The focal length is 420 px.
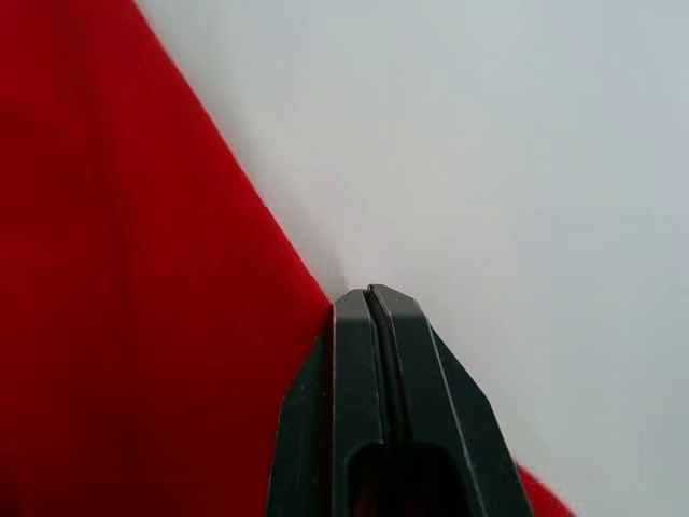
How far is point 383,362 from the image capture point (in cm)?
6.7

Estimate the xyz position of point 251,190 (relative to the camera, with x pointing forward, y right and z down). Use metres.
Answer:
(0.105, -0.023, -0.016)

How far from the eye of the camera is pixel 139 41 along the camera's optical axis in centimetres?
11.7

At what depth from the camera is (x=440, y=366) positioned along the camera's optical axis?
2.53 inches

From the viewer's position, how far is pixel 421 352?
66 millimetres

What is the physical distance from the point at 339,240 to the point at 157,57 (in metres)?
0.072

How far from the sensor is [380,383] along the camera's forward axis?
0.209ft

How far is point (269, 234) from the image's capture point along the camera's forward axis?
100 mm

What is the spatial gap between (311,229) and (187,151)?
3.8cm

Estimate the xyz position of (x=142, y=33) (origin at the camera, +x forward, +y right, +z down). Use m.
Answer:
(0.118, -0.057, -0.063)

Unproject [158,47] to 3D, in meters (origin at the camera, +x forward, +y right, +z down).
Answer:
(0.117, -0.052, -0.059)

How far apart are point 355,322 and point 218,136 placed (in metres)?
0.067

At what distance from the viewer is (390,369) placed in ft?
0.213

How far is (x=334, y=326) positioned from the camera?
0.234 feet

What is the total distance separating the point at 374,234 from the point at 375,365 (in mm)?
61

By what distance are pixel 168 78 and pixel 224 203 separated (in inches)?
1.67

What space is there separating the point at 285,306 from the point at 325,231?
3.1cm

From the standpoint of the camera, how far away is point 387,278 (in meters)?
0.116
